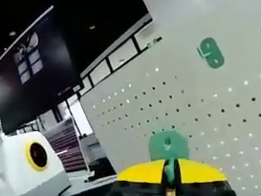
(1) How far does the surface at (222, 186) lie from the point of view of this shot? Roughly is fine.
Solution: 8 cm
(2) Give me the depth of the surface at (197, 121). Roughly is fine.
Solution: 32 cm
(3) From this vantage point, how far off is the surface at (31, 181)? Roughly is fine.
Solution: 14 cm
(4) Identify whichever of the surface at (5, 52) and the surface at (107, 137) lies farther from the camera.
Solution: the surface at (5, 52)
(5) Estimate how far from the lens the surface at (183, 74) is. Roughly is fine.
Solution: 31 cm
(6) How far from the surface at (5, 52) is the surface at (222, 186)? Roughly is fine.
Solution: 104 cm
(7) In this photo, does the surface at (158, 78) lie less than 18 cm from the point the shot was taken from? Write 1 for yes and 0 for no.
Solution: 0
